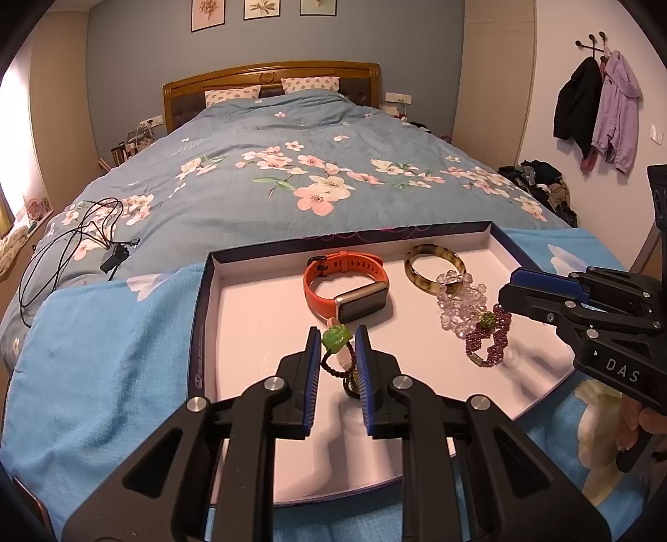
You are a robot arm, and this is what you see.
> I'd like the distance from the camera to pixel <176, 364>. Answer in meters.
Approx. 0.15 meters
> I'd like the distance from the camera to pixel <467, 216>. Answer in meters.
Approx. 0.48 meters
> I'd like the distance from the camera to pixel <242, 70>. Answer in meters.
Approx. 1.44 meters
